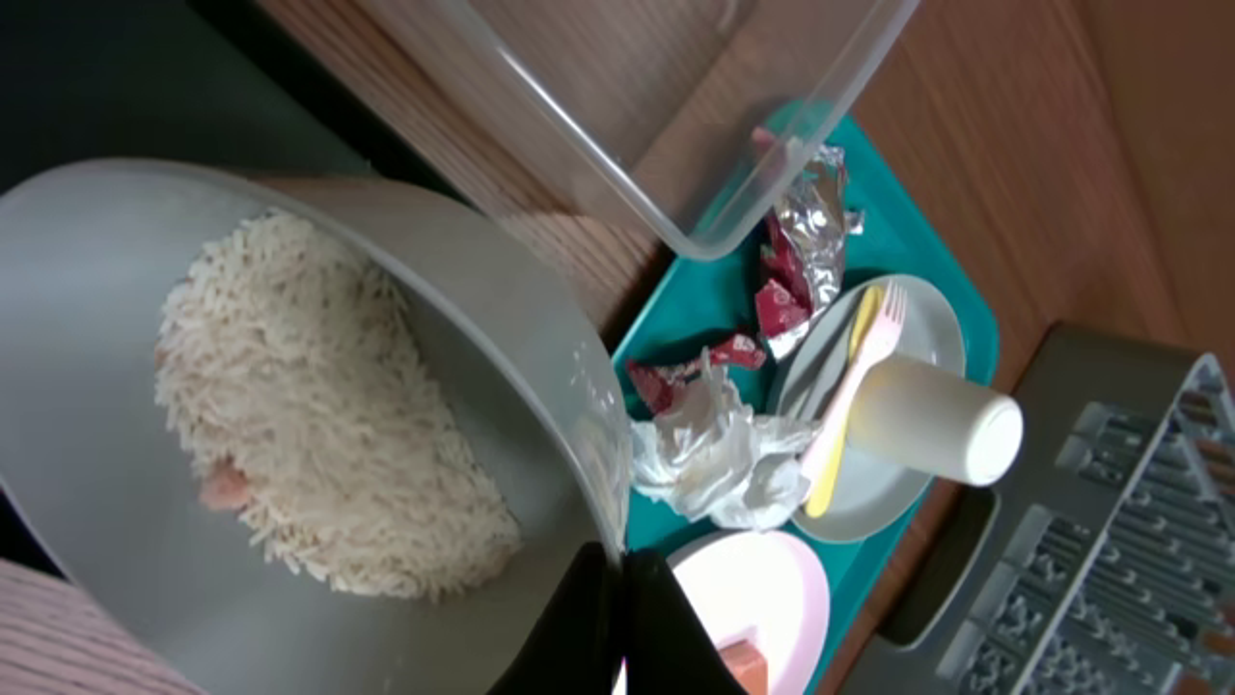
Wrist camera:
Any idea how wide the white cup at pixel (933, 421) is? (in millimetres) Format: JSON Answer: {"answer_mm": 63}
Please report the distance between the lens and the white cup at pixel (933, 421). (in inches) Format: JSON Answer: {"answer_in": 14.9}
